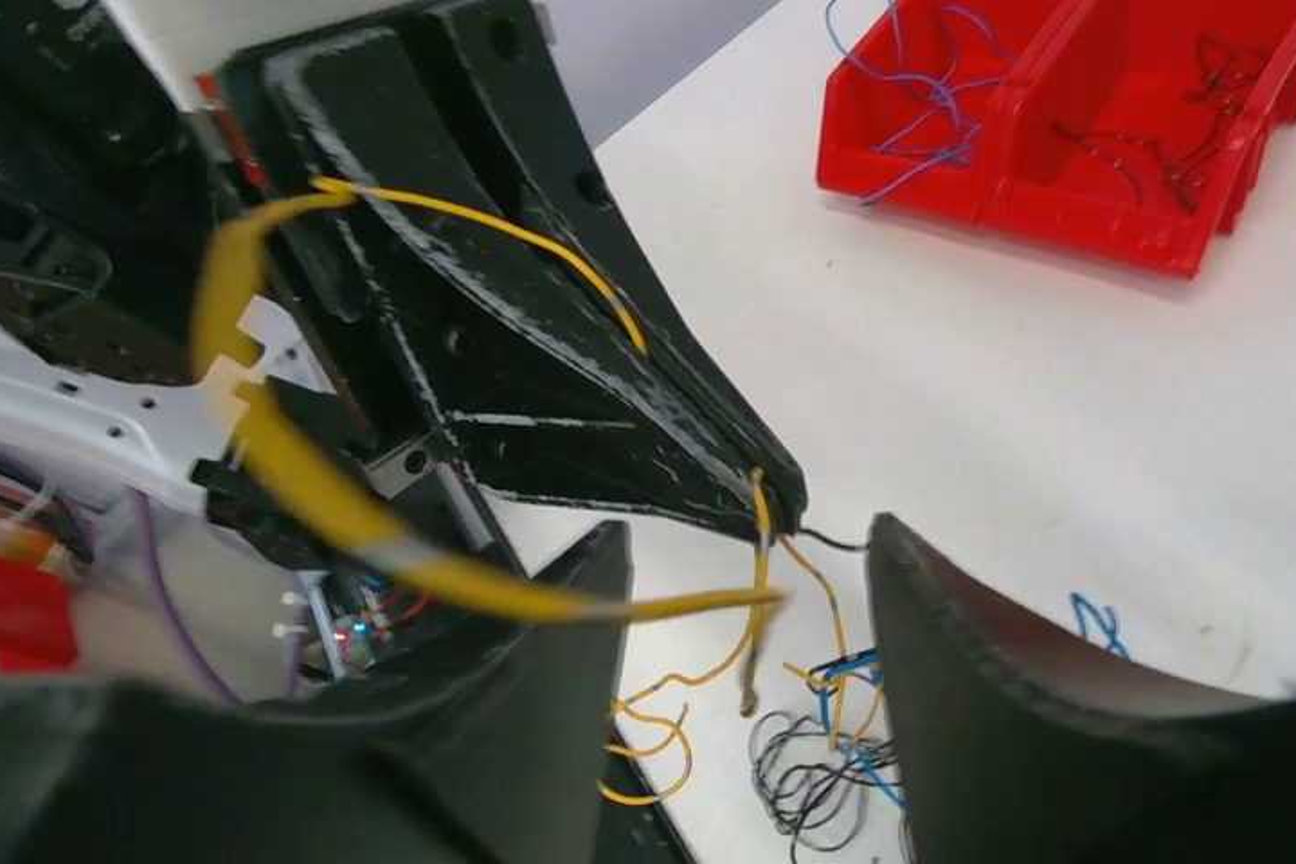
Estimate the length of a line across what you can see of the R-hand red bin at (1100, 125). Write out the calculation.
Real span ≈ 24.7 cm
Edges: (821, 138), (1269, 138)
Span in the image = 1269 - 821 = 448 px
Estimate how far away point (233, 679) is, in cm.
51.1
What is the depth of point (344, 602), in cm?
48.9
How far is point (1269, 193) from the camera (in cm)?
42.7
